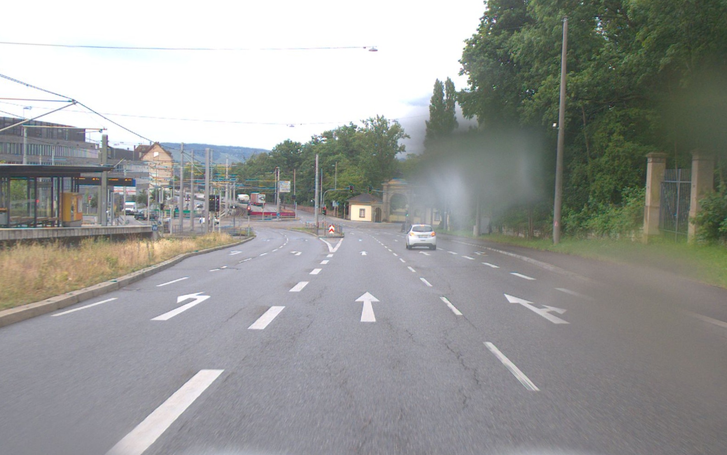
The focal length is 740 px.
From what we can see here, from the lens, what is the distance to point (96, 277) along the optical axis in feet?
61.0

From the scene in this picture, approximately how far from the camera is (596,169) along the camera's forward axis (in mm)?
43444

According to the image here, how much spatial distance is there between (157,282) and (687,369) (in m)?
15.2

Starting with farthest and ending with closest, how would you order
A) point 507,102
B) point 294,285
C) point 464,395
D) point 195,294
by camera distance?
point 507,102
point 294,285
point 195,294
point 464,395

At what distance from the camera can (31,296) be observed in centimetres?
1394

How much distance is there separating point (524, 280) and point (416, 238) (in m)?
22.3

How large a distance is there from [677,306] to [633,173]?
29.4 metres

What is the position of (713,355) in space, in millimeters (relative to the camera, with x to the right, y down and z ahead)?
(4332, 1513, 9030)

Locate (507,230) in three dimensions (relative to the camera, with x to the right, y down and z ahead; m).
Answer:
(12.30, 0.26, 63.30)

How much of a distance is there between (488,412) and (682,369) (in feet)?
10.2

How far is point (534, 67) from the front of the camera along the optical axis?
47.1 metres

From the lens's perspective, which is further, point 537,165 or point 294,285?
point 537,165

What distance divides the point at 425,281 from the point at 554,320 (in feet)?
28.5

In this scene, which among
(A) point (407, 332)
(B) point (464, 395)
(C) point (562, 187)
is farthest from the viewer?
(C) point (562, 187)

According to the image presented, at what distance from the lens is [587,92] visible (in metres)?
42.0

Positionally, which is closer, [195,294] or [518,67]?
[195,294]

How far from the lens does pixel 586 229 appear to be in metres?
40.3

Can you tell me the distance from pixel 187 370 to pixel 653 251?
22056mm

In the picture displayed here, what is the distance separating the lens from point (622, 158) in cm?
4070

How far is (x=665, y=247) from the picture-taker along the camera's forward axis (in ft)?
94.9

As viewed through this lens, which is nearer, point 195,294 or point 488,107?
point 195,294

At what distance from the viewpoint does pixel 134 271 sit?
829 inches

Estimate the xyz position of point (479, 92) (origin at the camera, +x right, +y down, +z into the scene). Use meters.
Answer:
(9.03, -9.99, 57.37)
